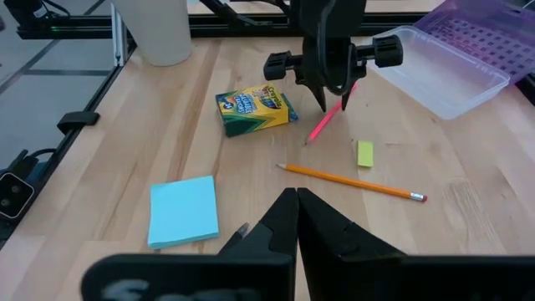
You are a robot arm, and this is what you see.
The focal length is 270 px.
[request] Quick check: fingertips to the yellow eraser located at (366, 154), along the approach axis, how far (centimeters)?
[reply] 25.1cm.
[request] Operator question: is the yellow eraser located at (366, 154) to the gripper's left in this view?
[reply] No.
